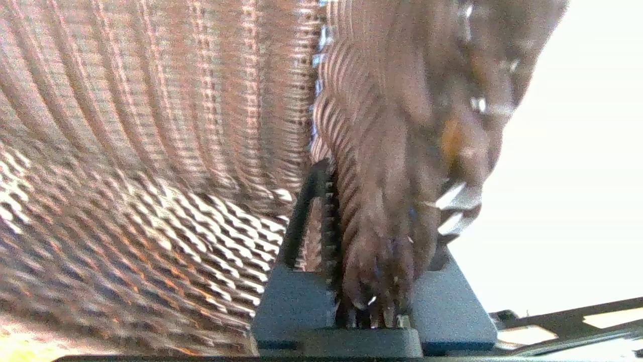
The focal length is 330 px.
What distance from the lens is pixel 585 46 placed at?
0.168 m

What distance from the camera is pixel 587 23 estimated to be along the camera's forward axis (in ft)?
0.532

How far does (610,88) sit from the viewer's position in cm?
17.7

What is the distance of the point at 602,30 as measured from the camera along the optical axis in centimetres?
16.3

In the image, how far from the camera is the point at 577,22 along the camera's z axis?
16.3 cm

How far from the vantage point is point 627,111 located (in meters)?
0.182
